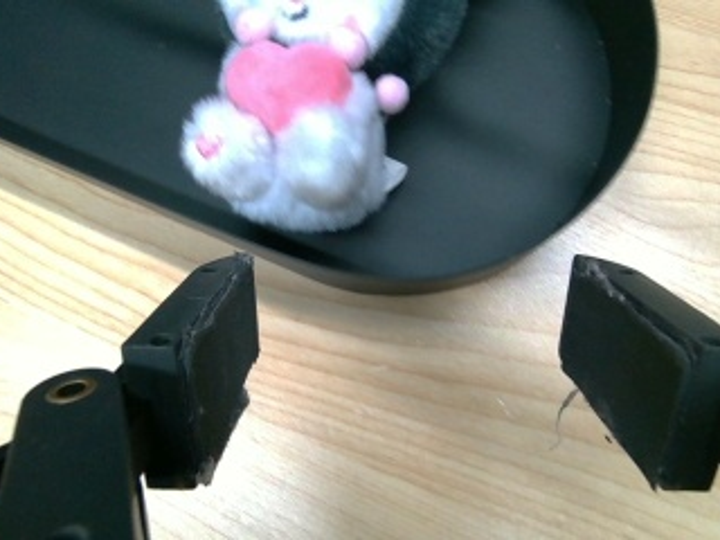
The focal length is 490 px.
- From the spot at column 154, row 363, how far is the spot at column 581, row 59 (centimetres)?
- 17.3cm.
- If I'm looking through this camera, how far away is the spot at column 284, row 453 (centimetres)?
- 15.5cm.
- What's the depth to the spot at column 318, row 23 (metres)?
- 0.130m.
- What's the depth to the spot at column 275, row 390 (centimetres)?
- 15.9cm.
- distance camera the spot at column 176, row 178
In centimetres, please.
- 17.4cm.
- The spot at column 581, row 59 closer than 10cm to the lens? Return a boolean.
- False
